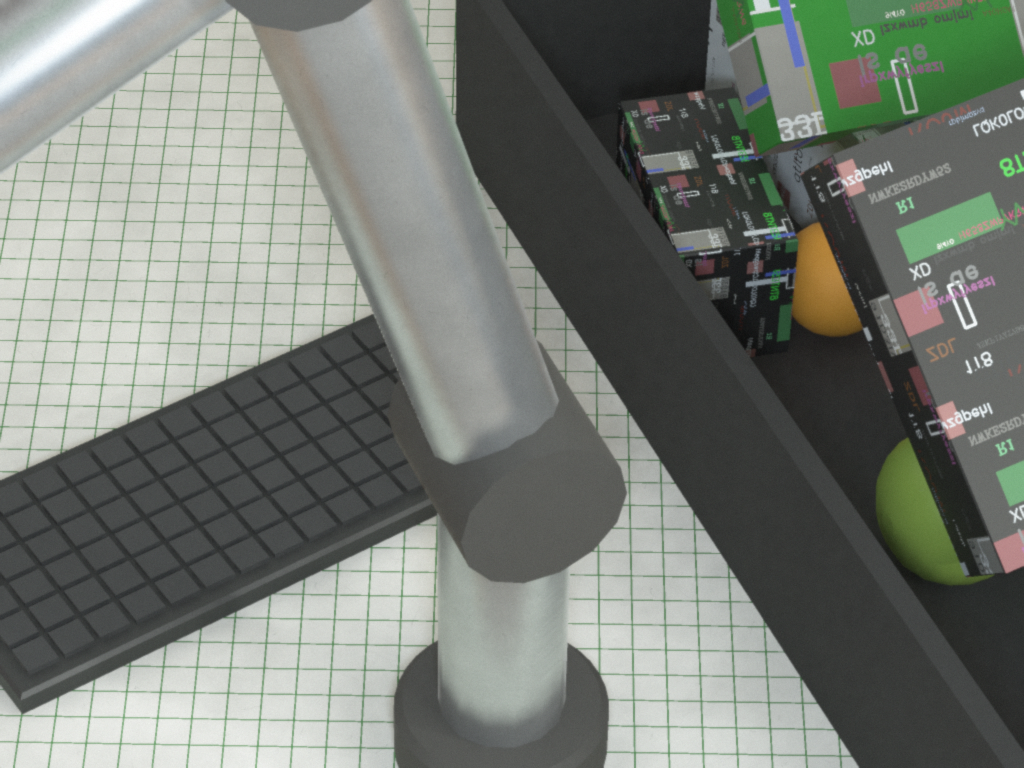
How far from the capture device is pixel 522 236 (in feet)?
5.878

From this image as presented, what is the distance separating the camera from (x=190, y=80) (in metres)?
1.894

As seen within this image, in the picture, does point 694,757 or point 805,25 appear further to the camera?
point 805,25

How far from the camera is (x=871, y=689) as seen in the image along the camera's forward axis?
1504 mm

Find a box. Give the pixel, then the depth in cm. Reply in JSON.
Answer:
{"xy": [715, 207], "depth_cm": 170.0}

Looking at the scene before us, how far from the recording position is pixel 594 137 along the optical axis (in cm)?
167.7

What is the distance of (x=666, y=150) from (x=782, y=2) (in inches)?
3.79

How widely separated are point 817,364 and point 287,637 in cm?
32.2

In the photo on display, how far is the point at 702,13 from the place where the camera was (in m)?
1.851

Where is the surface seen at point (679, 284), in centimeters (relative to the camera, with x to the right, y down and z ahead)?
(7.9, -4.7, 160.0)

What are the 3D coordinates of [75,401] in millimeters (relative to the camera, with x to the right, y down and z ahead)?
(-220, 9, 1709)

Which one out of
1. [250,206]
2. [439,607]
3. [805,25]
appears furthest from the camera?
[250,206]

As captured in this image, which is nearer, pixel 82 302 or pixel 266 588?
pixel 266 588

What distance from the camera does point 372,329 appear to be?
1.725 m

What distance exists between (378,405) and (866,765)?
31.7 centimetres

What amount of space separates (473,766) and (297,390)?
0.892 ft

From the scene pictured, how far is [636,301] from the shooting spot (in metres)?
1.653

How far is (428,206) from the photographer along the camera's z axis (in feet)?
4.142
